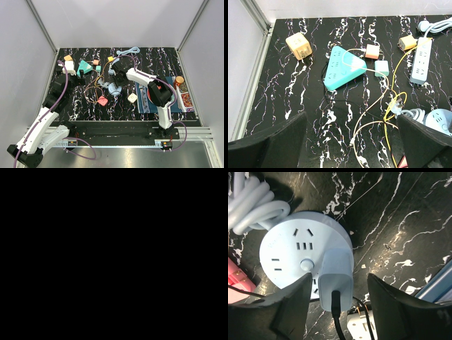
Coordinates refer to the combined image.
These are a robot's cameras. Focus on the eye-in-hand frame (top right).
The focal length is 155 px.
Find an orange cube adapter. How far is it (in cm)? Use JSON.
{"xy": [298, 45], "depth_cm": 47.5}
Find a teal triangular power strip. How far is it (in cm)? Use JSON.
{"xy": [343, 67], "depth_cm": 45.6}
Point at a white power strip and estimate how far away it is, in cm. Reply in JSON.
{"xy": [421, 61], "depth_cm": 47.9}
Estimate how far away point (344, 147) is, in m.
0.399
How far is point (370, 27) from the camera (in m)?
0.584
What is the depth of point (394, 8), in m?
0.585
